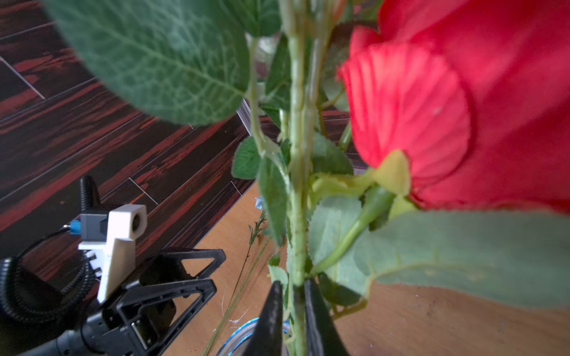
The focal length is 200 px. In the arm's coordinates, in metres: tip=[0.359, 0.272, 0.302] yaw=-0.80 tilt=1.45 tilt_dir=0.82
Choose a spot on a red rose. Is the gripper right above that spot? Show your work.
Red rose: at (458, 83)
Going straight down, the gripper lands at: (289, 289)
Error right in the image ≈ 0.072 m
Error up in the image ≈ 0.002 m
Image right, in the arm's axes = (cos(yaw), sin(yaw)) = (cos(-0.80), sin(-0.80)) = (0.697, -0.717)
Image up, in the arm's axes = (-sin(yaw), cos(yaw)) = (0.717, 0.697)
Move = error right × image right + error up × image up = 0.072 × (0.697, -0.717) + 0.002 × (0.717, 0.697) = (0.052, -0.050) m
New position = tip + move = (0.359, 0.272) + (0.052, -0.050) = (0.411, 0.222) m
Length of the move = √(0.052² + (-0.050)²) = 0.072 m
Lined up (within 0.02 m)? 0.072 ≥ 0.02, so no
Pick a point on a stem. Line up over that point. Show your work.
Stem: at (226, 315)
Going straight down, the gripper lands at: (289, 289)
Error right in the image ≈ -0.280 m
Error up in the image ≈ 0.151 m, ignoring height (the point only appears below the landing spot because of the viewpoint)
Image right, in the arm's axes = (cos(yaw), sin(yaw)) = (cos(-0.80), sin(-0.80)) = (0.697, -0.717)
Image up, in the arm's axes = (-sin(yaw), cos(yaw)) = (0.717, 0.697)
Move = error right × image right + error up × image up = -0.280 × (0.697, -0.717) + 0.151 × (0.717, 0.697) = (-0.087, 0.306) m
New position = tip + move = (0.359, 0.272) + (-0.087, 0.306) = (0.272, 0.578) m
Length of the move = √((-0.087)² + 0.306²) = 0.318 m
Lined up before moving (within 0.02 m)? 0.318 ≥ 0.02, so no
